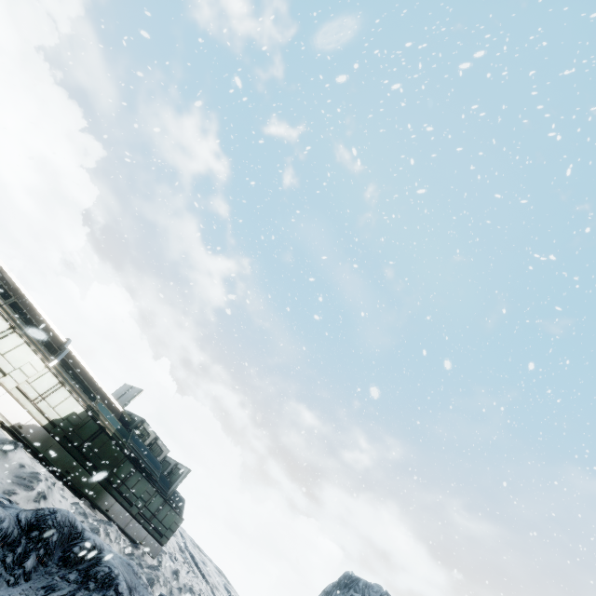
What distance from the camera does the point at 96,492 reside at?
1709 cm

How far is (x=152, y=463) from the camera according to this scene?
19547 millimetres

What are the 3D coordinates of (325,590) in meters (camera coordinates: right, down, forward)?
(2.90, 30.93, 31.47)

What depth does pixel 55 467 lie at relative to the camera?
1568 centimetres

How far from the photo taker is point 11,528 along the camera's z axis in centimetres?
381

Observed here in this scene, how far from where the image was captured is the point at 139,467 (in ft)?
63.1

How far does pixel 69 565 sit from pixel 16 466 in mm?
10881

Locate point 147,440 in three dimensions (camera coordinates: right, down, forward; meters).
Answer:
(-10.76, 10.16, 21.31)

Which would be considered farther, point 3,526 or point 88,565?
point 88,565

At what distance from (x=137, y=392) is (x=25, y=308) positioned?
11.0 m

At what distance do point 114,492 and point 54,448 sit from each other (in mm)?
4629

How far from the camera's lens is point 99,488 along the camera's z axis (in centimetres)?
1720

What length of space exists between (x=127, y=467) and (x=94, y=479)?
68.7 inches

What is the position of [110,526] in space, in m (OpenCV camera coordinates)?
(-9.44, 11.50, 14.98)

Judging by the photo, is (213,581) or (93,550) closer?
(93,550)

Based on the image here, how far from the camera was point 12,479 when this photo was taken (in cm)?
1063

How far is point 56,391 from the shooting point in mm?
15797

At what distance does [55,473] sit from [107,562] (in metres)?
16.0

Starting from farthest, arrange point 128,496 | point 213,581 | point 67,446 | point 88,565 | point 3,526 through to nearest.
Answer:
1. point 213,581
2. point 128,496
3. point 67,446
4. point 88,565
5. point 3,526

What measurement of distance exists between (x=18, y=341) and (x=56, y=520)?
14.7 metres

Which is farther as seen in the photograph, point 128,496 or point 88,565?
point 128,496

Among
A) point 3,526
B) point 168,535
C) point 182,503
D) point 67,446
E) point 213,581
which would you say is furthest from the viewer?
point 213,581

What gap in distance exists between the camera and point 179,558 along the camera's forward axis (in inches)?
1200
